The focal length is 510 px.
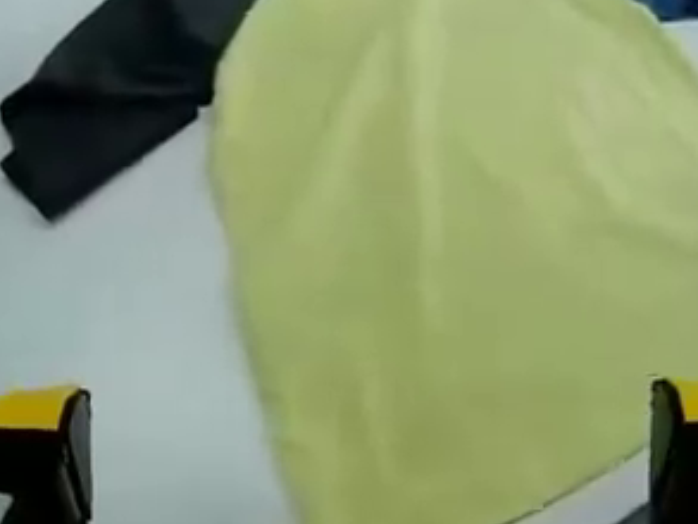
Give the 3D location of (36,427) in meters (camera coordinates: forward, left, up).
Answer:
(0.083, 0.061, -0.036)

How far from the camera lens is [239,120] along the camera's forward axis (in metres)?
0.250

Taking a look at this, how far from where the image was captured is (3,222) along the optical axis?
217mm

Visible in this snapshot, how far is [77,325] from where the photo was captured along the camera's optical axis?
0.652 ft

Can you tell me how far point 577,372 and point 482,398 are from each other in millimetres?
45

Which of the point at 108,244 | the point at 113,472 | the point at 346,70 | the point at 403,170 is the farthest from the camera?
the point at 346,70

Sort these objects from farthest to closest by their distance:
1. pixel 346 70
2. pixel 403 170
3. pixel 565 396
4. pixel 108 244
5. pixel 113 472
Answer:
pixel 346 70 > pixel 403 170 > pixel 108 244 > pixel 565 396 > pixel 113 472

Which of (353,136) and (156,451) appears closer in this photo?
(156,451)

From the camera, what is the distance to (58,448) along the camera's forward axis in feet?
0.260

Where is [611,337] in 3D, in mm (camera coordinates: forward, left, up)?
(206, -117, -38)

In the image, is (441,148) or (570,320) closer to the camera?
(570,320)

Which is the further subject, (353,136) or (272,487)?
(353,136)

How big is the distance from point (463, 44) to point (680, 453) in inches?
10.68

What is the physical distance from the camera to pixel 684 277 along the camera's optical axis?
0.220 m

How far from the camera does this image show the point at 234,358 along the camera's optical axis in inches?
7.81

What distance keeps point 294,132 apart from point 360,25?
9.7 cm

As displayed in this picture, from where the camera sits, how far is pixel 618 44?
30.1cm

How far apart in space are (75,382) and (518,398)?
0.181 meters

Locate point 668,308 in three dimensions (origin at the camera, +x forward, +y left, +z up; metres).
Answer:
(0.212, -0.154, -0.029)

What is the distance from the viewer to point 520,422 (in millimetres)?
190

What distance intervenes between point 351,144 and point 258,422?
13.9 centimetres

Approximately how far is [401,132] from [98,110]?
0.540 ft

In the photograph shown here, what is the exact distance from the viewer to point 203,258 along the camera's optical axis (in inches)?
8.57
